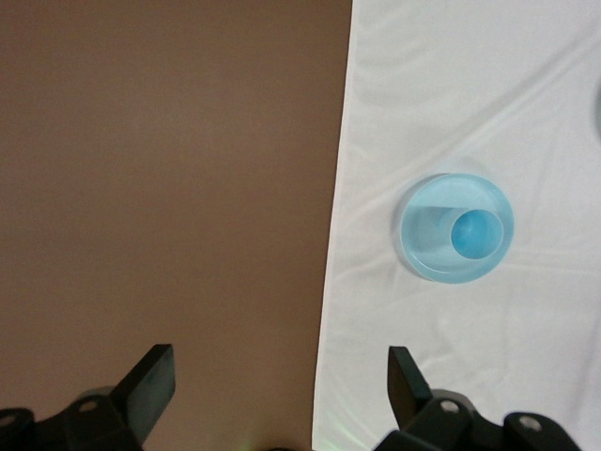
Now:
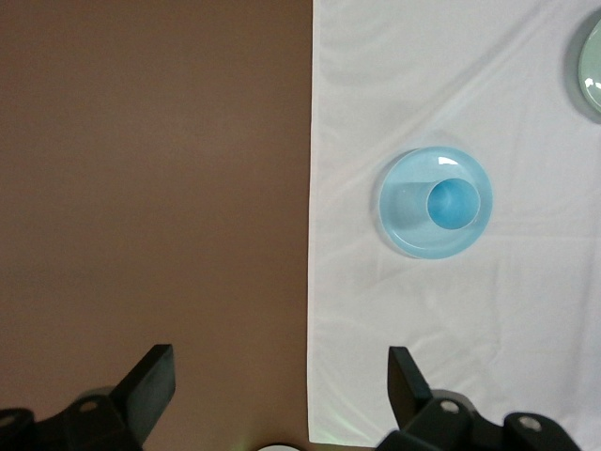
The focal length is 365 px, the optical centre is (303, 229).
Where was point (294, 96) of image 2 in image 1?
[325, 112]
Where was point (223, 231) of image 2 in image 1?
[244, 240]
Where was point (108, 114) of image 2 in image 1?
[137, 116]
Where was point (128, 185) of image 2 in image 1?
[152, 188]
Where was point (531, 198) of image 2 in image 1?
[551, 230]
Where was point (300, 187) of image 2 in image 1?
[324, 203]
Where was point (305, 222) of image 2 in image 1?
[326, 237]
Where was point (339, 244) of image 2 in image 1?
[357, 262]
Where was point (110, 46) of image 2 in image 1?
[144, 48]
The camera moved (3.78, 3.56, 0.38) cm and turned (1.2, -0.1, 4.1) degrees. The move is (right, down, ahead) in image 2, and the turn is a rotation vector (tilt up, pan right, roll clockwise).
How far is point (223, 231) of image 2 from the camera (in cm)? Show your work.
Same point in image 1: (244, 240)
Lens distortion: small
Corrected for the turn = (244, 240) rotated by (-1.2, 0.1, -4.1) degrees = (246, 252)
Parallax in x = 246 − 223 = 23 px
Pixels from centre = 246 − 303 = -57 px
Depth = (focal length × move right − pixels from centre × move ahead) / parallax = (365 × 3.78 − (-57) × 0.38) / 23 = (1379.7 − (-21.66)) / 23 = 1401.36 / 23 = 60.9 cm
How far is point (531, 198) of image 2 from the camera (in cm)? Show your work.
Same point in image 1: (551, 230)
Lens distortion: small
Corrected for the turn = (551, 230) rotated by (-1.2, 0.1, -4.1) degrees = (552, 220)
Parallax in y = 220 − 198 = 22 px
Pixels from centre = 220 − 229 = -9 px
Depth = (focal length × move down − pixels from centre × move ahead) / parallax = (365 × 3.56 − (-9) × 0.38) / 22 = (1299.4 − (-3.42)) / 22 = 1302.82 / 22 = 59.2 cm
